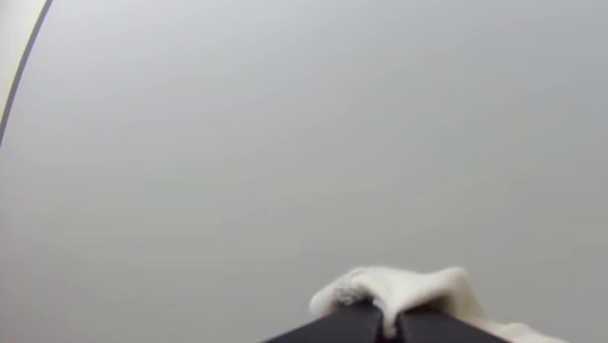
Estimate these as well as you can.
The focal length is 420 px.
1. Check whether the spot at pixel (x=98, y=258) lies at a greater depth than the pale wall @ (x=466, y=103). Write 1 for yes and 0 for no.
1
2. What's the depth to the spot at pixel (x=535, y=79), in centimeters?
Its depth is about 35.4cm.
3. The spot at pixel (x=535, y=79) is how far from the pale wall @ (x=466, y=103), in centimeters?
About 7.5cm apart.
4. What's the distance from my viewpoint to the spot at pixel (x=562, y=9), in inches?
The depth is 14.2in.
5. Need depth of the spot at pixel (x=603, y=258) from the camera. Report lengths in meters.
Around 0.302m.
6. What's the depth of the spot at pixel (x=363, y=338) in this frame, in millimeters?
Approximately 69mm.
